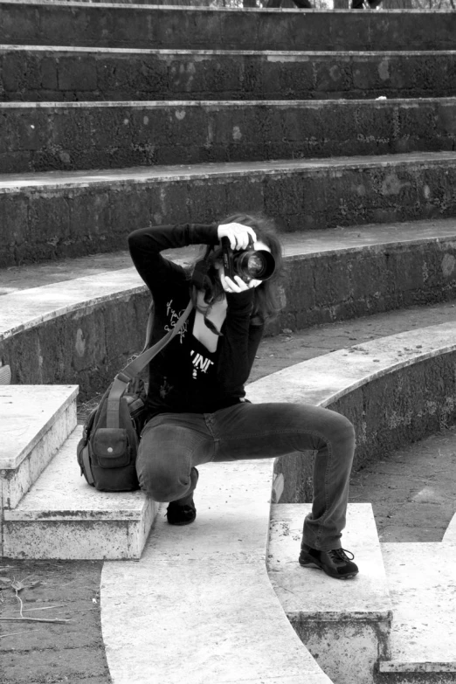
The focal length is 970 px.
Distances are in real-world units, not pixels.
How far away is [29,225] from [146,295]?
1.36m

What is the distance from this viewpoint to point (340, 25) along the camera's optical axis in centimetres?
1103

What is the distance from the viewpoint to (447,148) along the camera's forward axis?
32.5 feet

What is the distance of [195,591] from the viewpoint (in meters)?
2.58

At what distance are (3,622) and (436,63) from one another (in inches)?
361

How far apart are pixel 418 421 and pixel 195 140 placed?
3844mm

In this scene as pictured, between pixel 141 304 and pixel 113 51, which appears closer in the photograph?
pixel 141 304

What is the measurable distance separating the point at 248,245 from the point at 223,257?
0.09 meters

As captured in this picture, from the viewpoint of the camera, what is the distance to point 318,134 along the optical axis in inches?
364

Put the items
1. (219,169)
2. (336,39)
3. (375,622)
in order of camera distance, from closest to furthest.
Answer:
(375,622) → (219,169) → (336,39)

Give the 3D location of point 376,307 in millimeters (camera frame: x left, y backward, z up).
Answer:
(-1113, -7246, 261)

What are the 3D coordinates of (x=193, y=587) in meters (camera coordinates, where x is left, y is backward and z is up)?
(0.09, -2.60, -0.66)

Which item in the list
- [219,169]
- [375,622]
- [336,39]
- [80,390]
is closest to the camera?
[375,622]

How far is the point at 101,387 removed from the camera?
5152 millimetres

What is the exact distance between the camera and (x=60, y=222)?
665 centimetres

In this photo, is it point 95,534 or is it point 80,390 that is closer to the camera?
point 95,534

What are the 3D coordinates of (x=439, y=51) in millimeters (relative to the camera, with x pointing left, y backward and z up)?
(-2283, -10445, 3125)

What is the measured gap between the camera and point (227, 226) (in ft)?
9.54

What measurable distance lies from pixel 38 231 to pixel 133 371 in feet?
12.6

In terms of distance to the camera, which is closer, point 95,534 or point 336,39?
point 95,534

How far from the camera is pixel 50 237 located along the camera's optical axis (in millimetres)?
6613

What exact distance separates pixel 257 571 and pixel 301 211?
5693 mm

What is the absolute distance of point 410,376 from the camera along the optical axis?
564 cm
